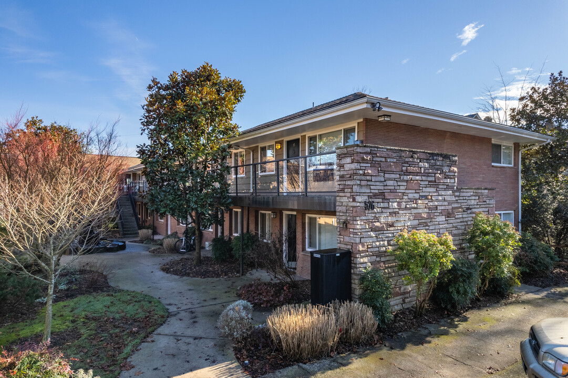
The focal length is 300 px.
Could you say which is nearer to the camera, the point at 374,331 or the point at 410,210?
the point at 374,331

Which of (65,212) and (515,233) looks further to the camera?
(515,233)

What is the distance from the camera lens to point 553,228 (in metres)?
13.1

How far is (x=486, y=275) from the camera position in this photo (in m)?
7.86

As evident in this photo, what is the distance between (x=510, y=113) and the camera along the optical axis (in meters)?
17.6

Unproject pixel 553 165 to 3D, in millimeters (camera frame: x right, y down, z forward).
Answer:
(14003, -1242, 15500)

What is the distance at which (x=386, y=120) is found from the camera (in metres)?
8.83

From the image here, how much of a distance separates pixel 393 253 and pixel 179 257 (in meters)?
11.2

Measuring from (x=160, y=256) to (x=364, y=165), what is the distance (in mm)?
12475

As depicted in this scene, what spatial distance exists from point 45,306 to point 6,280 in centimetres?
170

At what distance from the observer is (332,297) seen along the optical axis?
6062mm

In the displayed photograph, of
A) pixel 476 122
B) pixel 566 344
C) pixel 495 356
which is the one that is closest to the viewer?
pixel 566 344

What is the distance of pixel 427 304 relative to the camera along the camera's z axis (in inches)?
291

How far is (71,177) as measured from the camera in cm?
794

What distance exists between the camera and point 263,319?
22.3ft

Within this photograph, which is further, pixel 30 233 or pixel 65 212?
pixel 30 233

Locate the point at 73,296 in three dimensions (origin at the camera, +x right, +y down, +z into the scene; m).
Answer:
(-5.95, 3.06, 8.45)

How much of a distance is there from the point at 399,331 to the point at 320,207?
3.18m

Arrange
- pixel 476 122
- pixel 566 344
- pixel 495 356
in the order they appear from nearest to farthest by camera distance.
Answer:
pixel 566 344 → pixel 495 356 → pixel 476 122

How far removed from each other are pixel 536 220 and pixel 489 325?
9.88 m

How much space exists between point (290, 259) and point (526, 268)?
789 cm

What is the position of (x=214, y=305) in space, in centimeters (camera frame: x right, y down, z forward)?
(-184, 308, 791)

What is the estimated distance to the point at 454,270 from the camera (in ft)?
23.1
